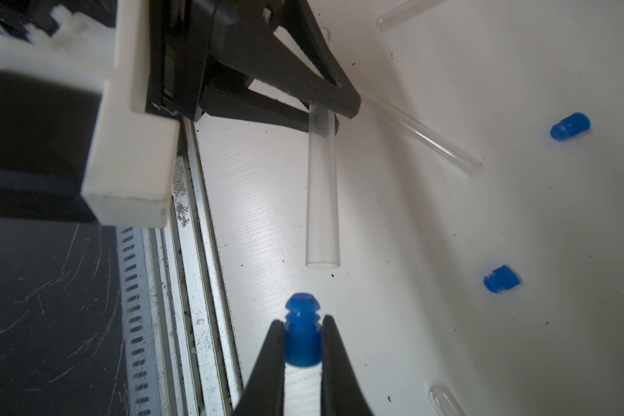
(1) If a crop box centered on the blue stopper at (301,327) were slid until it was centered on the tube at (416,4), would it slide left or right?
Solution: right
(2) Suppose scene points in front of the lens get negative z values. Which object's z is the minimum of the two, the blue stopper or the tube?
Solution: the tube
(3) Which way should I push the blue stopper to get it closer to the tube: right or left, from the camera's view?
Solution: right
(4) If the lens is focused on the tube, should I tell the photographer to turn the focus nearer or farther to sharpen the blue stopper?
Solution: nearer
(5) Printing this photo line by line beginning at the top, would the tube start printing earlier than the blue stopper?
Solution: yes
